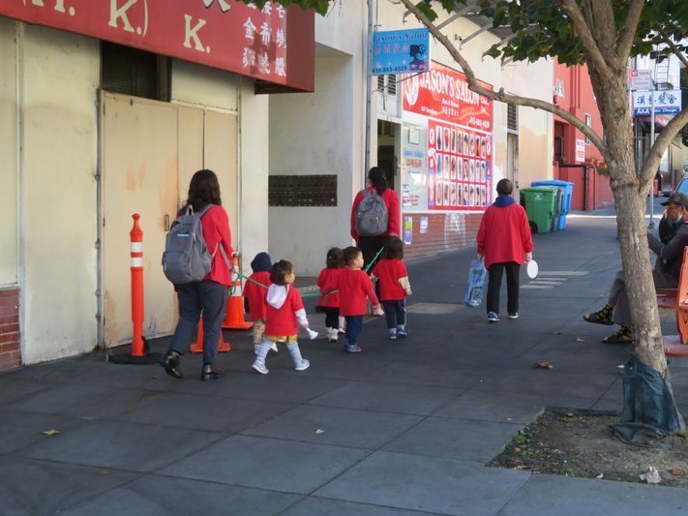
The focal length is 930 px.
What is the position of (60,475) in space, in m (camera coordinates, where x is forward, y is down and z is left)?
(5.30, 1.23, 1.61)

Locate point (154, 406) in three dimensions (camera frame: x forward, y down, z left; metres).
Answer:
(6.99, 1.11, 1.42)

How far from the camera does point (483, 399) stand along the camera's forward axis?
709 cm

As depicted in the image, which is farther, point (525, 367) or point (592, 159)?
point (592, 159)

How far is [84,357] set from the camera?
29.1ft

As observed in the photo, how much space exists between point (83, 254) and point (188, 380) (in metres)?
1.92

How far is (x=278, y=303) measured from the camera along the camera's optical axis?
26.6ft

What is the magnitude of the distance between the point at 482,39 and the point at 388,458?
17.4 meters

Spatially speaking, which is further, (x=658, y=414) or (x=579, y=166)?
(x=579, y=166)

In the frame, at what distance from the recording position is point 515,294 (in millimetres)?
11180

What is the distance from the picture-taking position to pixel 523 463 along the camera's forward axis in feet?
17.9

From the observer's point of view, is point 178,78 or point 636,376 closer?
point 636,376

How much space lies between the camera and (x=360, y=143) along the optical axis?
50.0ft

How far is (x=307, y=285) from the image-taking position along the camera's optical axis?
13.9 meters

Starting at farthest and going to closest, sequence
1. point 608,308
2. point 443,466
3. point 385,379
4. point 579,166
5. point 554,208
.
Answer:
point 579,166, point 554,208, point 608,308, point 385,379, point 443,466

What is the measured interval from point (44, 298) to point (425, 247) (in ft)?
35.1

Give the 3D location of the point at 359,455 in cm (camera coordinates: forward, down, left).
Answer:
(565, 119, -9)

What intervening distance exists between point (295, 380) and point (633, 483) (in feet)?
11.5

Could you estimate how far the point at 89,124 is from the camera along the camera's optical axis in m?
8.99

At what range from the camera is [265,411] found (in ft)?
22.3

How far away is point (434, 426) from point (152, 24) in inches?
190

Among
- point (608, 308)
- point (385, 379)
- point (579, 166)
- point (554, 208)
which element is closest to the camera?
point (385, 379)

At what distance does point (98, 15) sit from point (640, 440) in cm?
566
